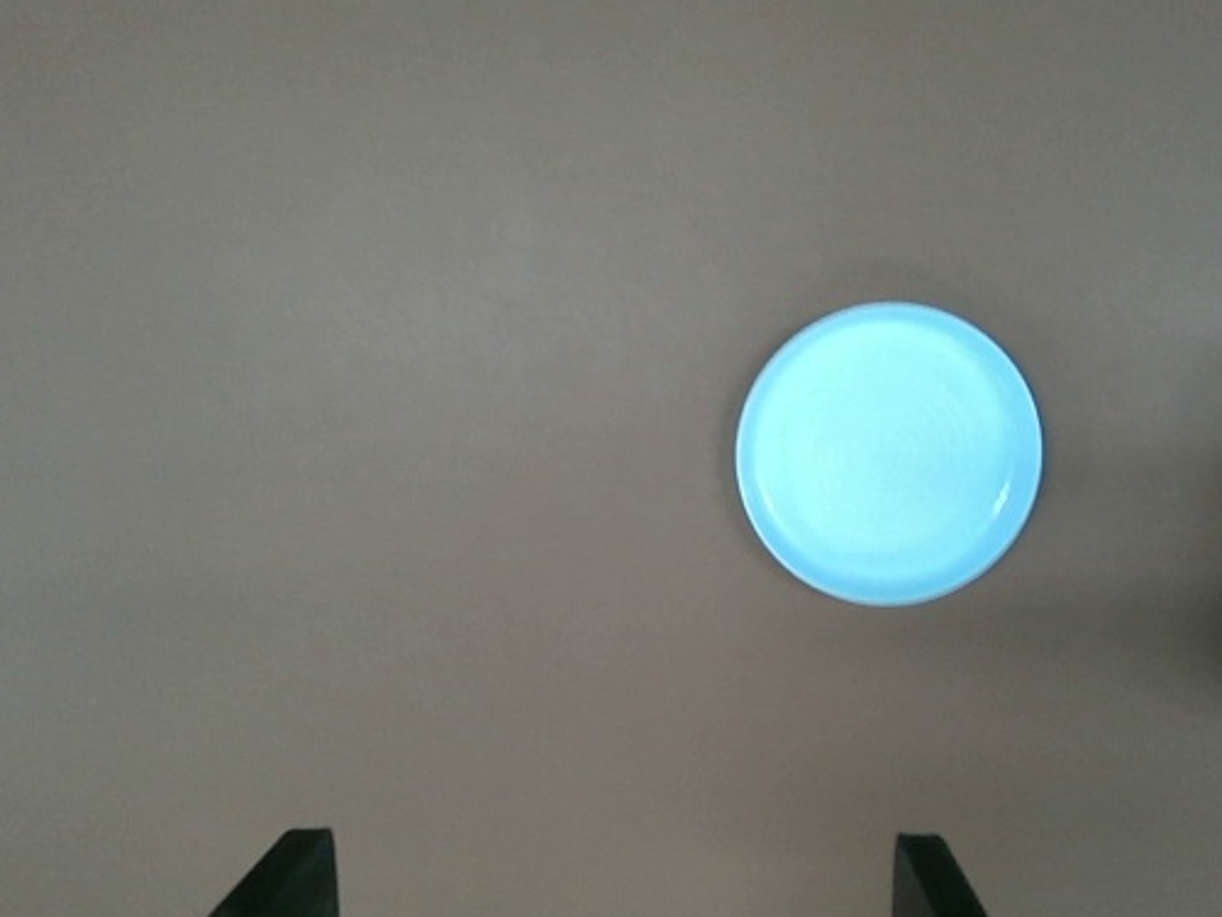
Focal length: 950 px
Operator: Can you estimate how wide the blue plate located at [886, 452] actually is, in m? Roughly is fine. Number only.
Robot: 0.19
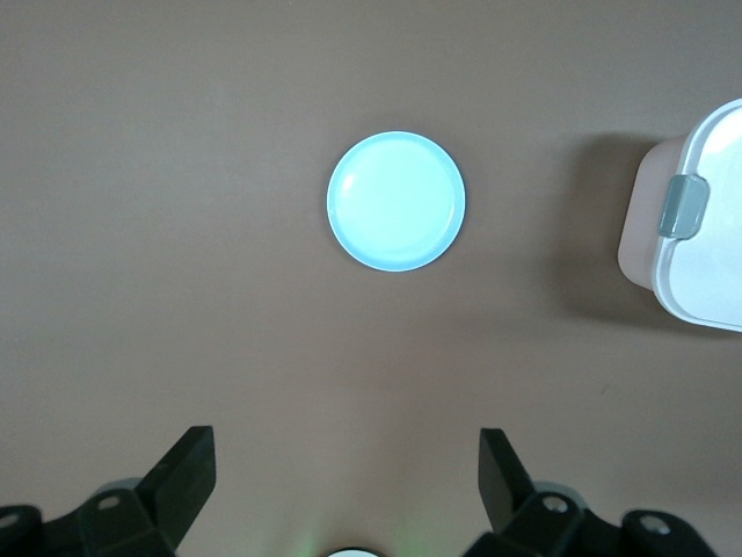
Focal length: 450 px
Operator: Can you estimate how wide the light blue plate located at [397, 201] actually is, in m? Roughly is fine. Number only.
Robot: 0.19
